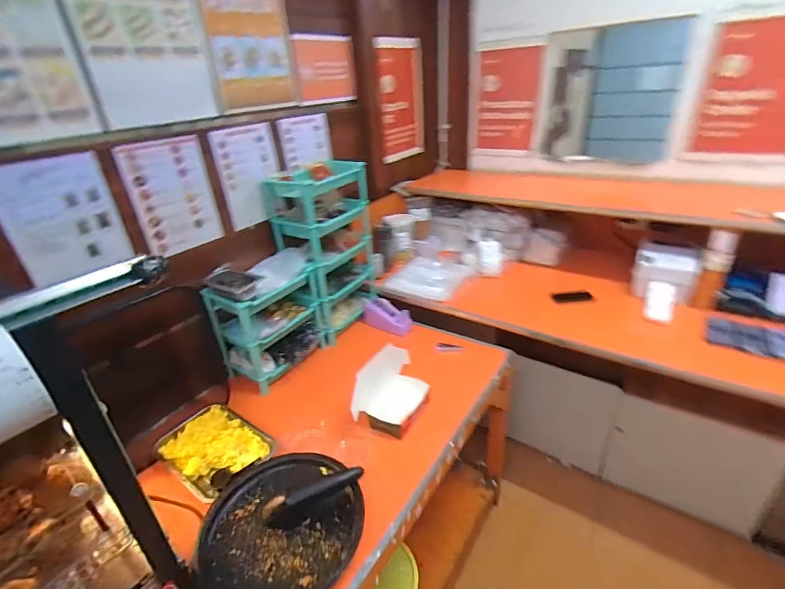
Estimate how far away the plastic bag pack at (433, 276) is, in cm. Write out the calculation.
Edges: (383, 287), (471, 271)
True span ≈ 37.5 cm
Span in pixels = sqrt((471 - 383)^2 + (287 - 271)^2) = 89 px
Focal length ≈ 390 px
Distance from the camera = focal length * true span / span in pixels = 390 * 37.5 / 89 = 164.3 cm
